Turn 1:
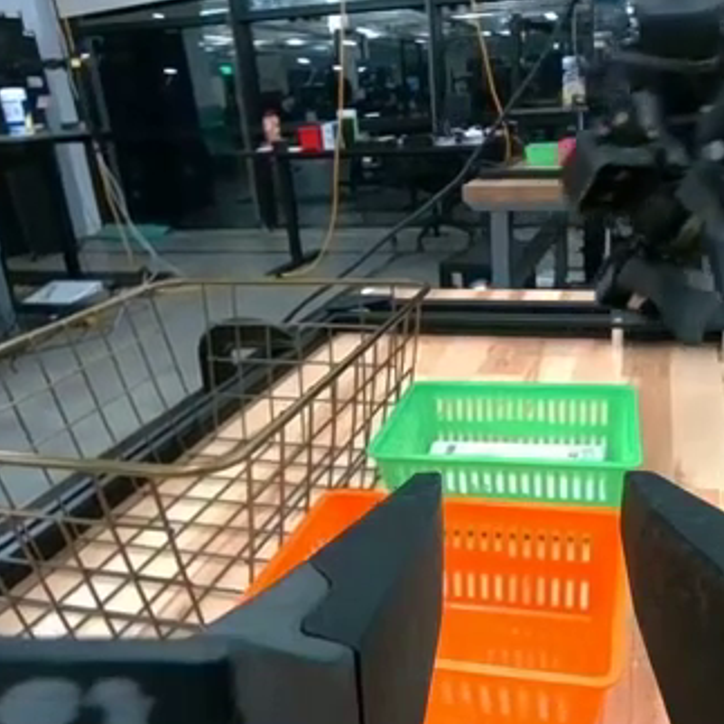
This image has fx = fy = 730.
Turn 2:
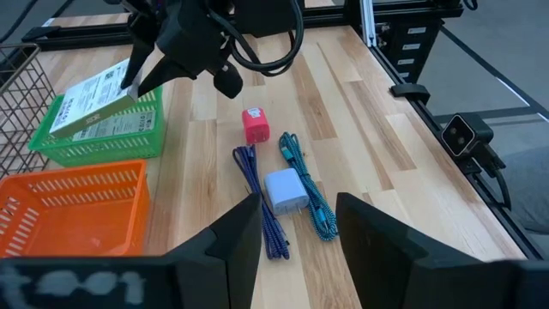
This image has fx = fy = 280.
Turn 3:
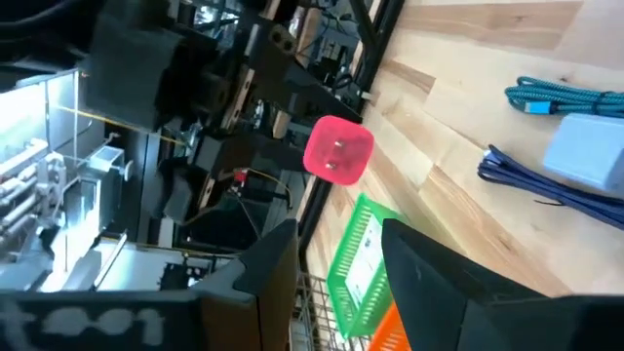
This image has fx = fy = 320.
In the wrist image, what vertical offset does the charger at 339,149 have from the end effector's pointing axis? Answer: up 1.1 centimeters
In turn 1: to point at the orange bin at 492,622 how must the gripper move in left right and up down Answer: left 0.2 centimeters; down 17.6 centimeters
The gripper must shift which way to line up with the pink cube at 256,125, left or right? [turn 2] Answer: left
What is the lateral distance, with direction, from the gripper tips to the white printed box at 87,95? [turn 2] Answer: left 23.9 centimeters
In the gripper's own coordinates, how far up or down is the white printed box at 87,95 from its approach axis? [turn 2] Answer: up 1.2 centimeters
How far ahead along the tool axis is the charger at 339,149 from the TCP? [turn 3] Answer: 7.1 centimeters
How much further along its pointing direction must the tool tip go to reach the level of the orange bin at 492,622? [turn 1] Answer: 19.6 centimeters
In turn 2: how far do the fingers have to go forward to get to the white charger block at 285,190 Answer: 19.0 centimeters
